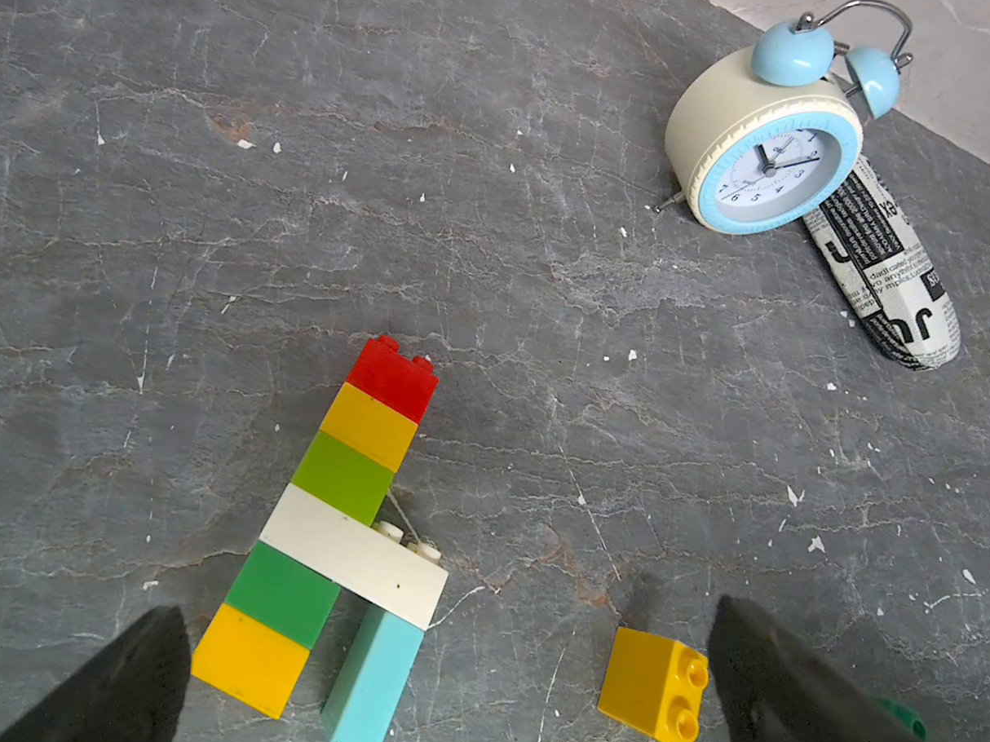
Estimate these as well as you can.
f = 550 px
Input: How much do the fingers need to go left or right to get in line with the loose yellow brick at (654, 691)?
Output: 7.5 centimeters to the right
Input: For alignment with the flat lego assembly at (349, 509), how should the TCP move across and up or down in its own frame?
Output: 3.5 centimeters to the left and 4.9 centimeters down
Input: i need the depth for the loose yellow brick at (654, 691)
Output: 20.3 centimeters
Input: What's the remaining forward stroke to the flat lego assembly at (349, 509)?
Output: 8.2 centimeters
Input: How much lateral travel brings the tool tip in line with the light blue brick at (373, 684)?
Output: 2.5 centimeters to the left
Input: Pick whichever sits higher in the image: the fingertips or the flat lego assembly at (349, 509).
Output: the flat lego assembly at (349, 509)
